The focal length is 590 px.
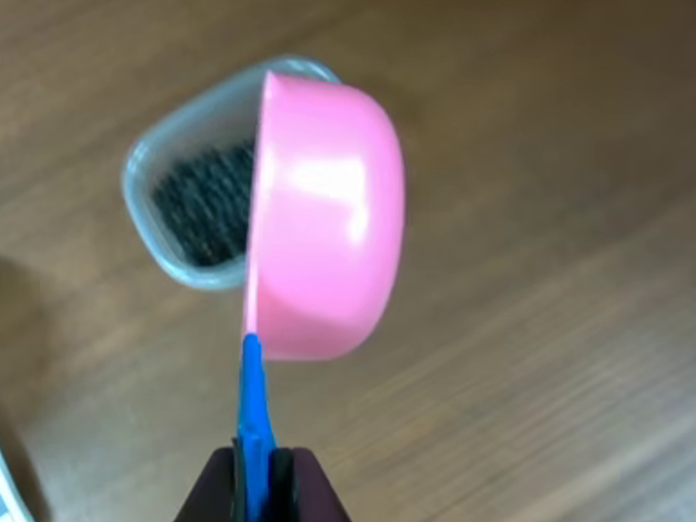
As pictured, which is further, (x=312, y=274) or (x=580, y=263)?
(x=580, y=263)

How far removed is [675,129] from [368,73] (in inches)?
8.80

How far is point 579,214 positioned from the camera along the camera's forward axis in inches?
17.31

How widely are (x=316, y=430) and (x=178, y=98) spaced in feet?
0.91

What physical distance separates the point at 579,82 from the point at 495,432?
0.26 m

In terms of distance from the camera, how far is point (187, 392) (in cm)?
40.5

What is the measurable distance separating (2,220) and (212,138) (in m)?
0.19

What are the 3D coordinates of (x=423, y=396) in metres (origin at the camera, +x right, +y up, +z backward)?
(0.049, -0.091, -0.408)

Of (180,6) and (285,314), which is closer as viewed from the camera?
(285,314)

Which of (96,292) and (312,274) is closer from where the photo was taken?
(312,274)

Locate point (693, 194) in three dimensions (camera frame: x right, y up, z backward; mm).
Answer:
(238, 46, -444)

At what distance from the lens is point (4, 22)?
18.79 inches

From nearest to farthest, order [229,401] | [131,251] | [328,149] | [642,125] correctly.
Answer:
[328,149]
[229,401]
[131,251]
[642,125]

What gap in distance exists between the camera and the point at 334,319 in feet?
0.44

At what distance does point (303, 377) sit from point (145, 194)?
0.542 feet

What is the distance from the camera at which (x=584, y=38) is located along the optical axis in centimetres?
47.4

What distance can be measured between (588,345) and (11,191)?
44.3 cm

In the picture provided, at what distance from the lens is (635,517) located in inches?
15.44

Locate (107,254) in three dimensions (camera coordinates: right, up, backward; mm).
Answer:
(-183, 5, -428)

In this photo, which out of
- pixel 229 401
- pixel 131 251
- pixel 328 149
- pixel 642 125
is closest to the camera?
pixel 328 149

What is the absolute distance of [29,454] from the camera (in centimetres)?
39.2

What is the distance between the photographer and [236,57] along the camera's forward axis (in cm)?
46.9

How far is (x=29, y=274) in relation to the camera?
0.42m
